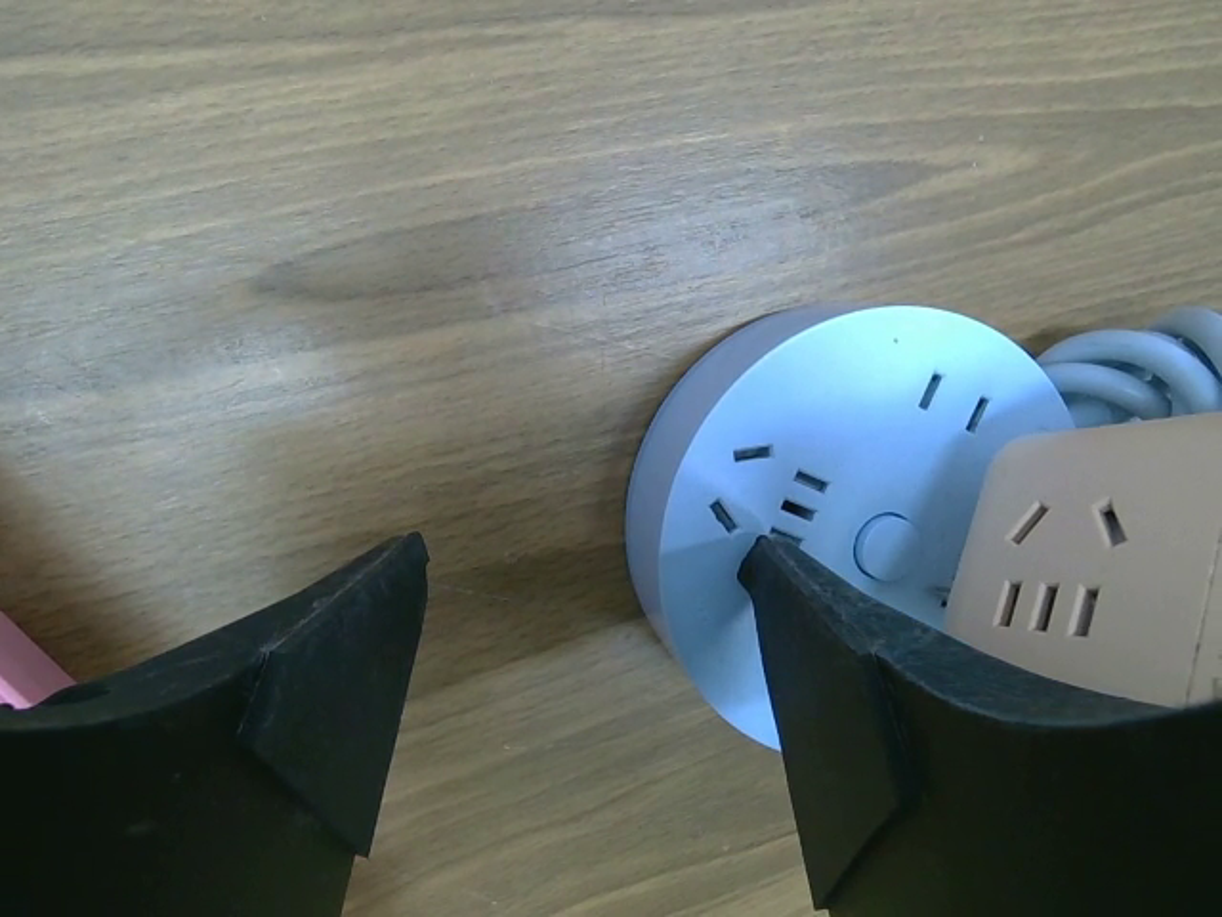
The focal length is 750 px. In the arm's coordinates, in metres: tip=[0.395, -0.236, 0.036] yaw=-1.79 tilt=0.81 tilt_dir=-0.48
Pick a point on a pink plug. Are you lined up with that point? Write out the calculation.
Pink plug: pixel (31, 677)
Spot straight below the gripper: (566, 530)
Error right in the image ≈ -0.097 m
Error up in the image ≈ -0.015 m
Image right, in the arm's axes = (cos(yaw), sin(yaw)) = (cos(-1.79), sin(-1.79)) = (-0.217, -0.976)
Image up, in the arm's axes = (-sin(yaw), cos(yaw)) = (0.976, -0.217)
Move = error right × image right + error up × image up = -0.097 × (-0.217, -0.976) + (-0.015) × (0.976, -0.217) = (0.006, 0.098) m
New position = tip + move = (0.395, -0.236) + (0.006, 0.098) = (0.401, -0.138) m
Distance to move = √(0.006² + 0.098²) = 0.098 m
Lined up (within 0.02 m)? 0.098 ≥ 0.02, so no
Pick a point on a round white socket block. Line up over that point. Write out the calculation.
Round white socket block: pixel (833, 430)
Spot straight below the gripper: (566, 530)
Error right in the image ≈ 0.049 m
Error up in the image ≈ 0.023 m
Image right, in the arm's axes = (cos(yaw), sin(yaw)) = (cos(-1.79), sin(-1.79)) = (-0.217, -0.976)
Image up, in the arm's axes = (-sin(yaw), cos(yaw)) = (0.976, -0.217)
Move = error right × image right + error up × image up = 0.049 × (-0.217, -0.976) + 0.023 × (0.976, -0.217) = (0.012, -0.053) m
New position = tip + move = (0.395, -0.236) + (0.012, -0.053) = (0.407, -0.289) m
Distance to move = √(0.012² + (-0.053)²) = 0.054 m
Lined up already (within 0.02 m)? 0.054 ≥ 0.02, so no
